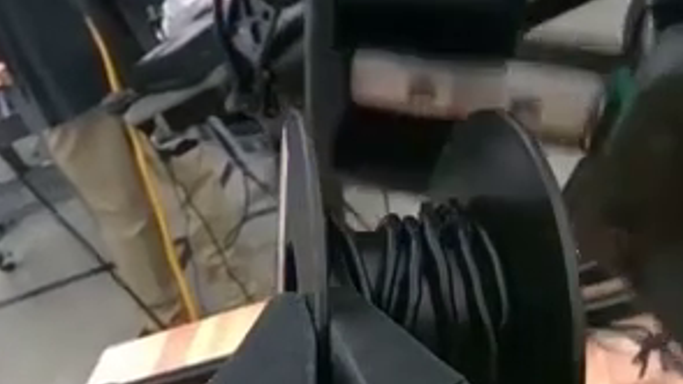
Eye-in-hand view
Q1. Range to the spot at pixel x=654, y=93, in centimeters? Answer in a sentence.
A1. In camera coordinates, the spot at pixel x=654, y=93 has a depth of 12.7 centimeters.

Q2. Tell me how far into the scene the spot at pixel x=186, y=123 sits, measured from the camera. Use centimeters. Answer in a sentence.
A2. The camera is separated from the spot at pixel x=186, y=123 by 107.5 centimeters.

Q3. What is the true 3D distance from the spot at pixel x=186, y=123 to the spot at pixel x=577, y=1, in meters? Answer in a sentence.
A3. Going straight from the spot at pixel x=186, y=123 to the spot at pixel x=577, y=1 covers 0.546 meters.

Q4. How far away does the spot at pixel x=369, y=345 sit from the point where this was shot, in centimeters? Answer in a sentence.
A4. From where the picture was taken, the spot at pixel x=369, y=345 is about 8.3 centimeters away.

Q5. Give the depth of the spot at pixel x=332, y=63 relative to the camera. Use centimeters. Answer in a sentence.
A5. The spot at pixel x=332, y=63 appears at a camera distance of 14.6 centimeters.

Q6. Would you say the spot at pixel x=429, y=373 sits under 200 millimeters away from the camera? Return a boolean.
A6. True

